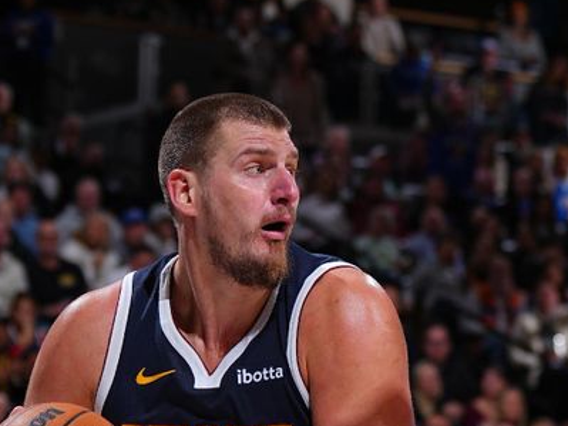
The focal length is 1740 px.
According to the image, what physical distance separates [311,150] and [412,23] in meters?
5.96

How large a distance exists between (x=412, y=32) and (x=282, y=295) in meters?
18.6

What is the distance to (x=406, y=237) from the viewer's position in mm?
16944

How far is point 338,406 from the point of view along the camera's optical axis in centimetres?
414

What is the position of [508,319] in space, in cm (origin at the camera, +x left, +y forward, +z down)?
(-207, 1605, 98)

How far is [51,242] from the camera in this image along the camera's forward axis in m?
13.3

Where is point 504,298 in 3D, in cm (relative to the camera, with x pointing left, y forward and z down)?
(-204, 1609, 79)

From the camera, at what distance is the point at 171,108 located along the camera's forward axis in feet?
55.7

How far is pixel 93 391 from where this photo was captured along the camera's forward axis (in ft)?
14.5

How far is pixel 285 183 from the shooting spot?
4.35m

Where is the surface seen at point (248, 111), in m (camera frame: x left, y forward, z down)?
(0.09, 4.44, -0.26)

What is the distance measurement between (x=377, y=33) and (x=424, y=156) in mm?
2568

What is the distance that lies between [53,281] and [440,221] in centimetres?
491

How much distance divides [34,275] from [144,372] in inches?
351

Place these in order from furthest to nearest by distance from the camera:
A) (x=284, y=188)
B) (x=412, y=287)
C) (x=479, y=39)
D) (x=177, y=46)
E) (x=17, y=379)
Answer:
1. (x=479, y=39)
2. (x=177, y=46)
3. (x=412, y=287)
4. (x=17, y=379)
5. (x=284, y=188)

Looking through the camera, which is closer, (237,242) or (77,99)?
(237,242)

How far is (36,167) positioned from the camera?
1552 cm

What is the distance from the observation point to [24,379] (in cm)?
1190

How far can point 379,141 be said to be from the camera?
63.7 ft

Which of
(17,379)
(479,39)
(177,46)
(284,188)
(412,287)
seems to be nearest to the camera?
(284,188)

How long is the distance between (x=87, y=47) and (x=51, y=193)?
3.77 metres

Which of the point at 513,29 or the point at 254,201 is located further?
the point at 513,29

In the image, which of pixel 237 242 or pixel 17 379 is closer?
pixel 237 242
